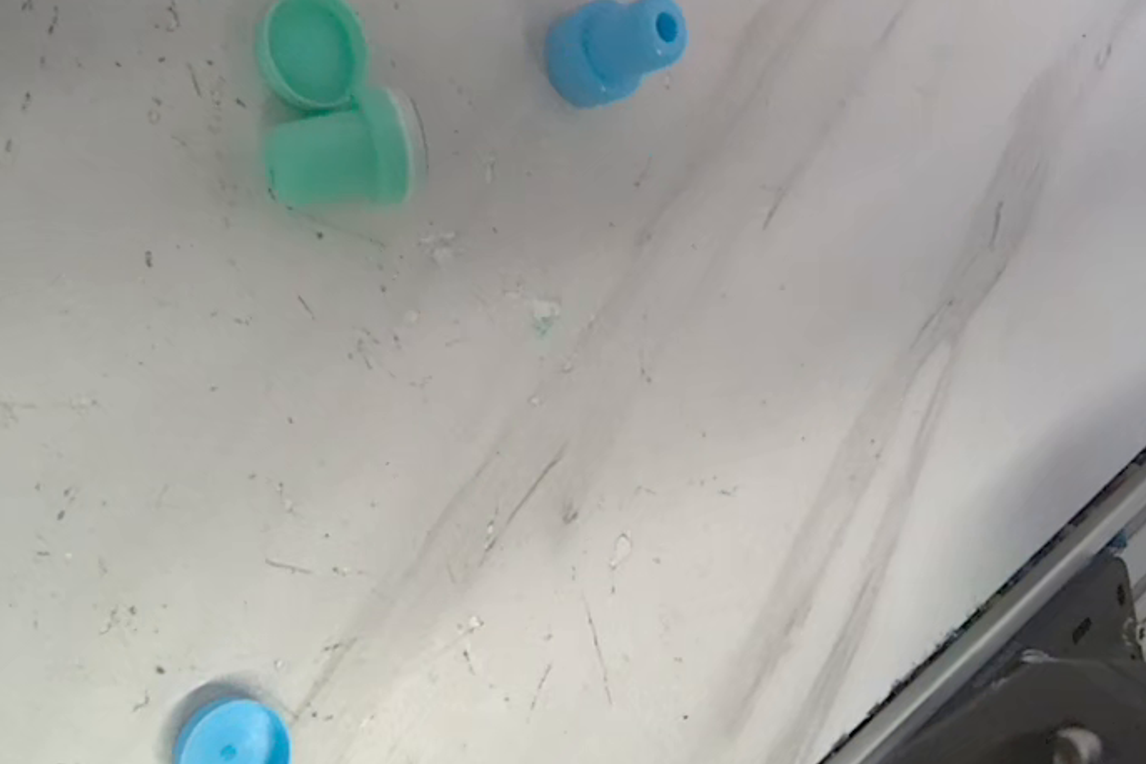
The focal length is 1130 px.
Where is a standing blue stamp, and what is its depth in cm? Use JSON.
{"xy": [613, 50], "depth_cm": 30.8}
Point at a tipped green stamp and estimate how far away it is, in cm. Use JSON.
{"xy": [342, 159], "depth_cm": 26.5}
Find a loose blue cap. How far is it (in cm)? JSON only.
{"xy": [229, 754], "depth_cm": 27.1}
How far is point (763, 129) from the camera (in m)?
0.378
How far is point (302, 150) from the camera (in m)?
0.262
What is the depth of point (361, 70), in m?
0.280
